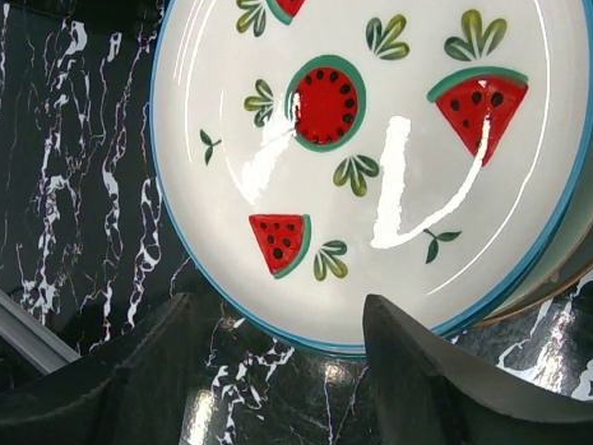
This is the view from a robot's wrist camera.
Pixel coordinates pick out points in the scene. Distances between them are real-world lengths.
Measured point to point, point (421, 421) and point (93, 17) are 0.358 m apart.
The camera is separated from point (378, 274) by 0.217 m.
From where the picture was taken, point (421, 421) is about 0.089 m away.
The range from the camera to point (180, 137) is 0.266 m.
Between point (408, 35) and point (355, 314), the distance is 0.118 m.
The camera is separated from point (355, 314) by 0.221 m.
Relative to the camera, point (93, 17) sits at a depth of 0.350 m.
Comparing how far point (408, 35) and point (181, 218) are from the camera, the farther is point (181, 218).
